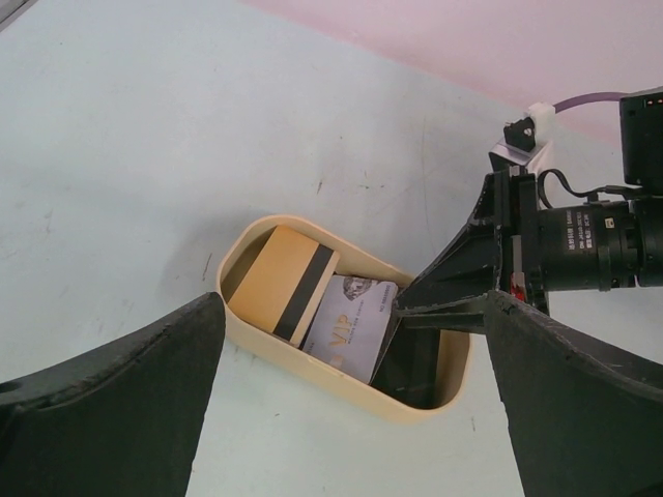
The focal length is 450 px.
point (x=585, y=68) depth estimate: 57.4 cm
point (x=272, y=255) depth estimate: 33.0 cm
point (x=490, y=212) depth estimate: 30.2 cm
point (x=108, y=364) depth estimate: 8.9 cm
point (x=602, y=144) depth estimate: 64.0 cm
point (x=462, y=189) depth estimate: 48.8 cm
